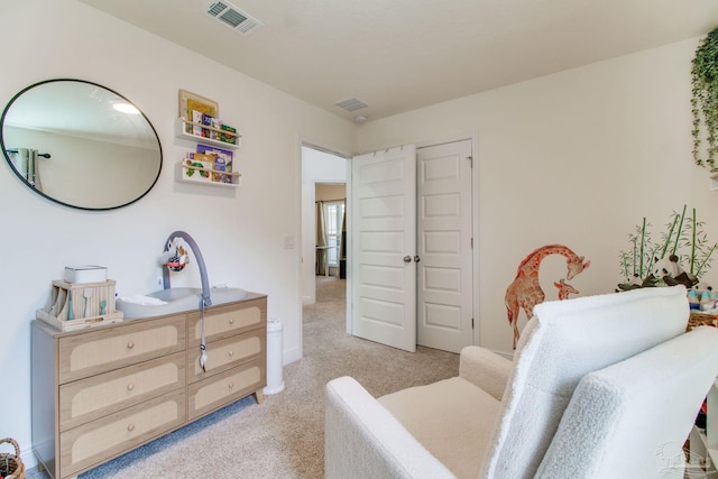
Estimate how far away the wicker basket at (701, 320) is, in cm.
150.2
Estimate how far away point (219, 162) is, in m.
2.375
